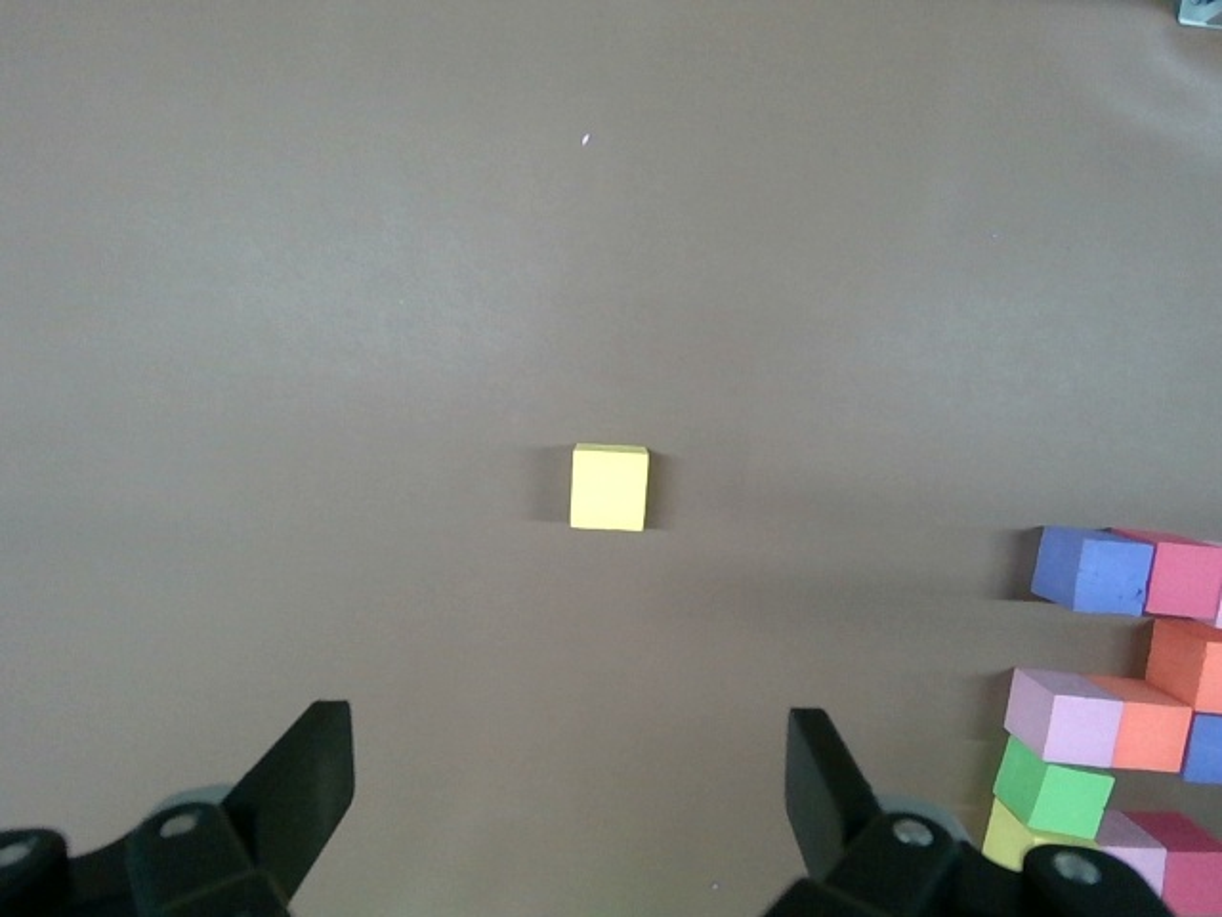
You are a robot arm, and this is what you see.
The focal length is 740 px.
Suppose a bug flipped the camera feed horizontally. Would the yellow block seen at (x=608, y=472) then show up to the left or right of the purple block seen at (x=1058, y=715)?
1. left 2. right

2. right

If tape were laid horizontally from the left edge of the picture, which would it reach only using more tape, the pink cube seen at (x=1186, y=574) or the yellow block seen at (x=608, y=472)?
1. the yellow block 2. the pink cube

2. the pink cube

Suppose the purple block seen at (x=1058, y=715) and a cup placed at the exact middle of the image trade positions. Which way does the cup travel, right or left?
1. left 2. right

2. right

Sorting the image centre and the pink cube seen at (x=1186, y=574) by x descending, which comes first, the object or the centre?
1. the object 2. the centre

1. the object

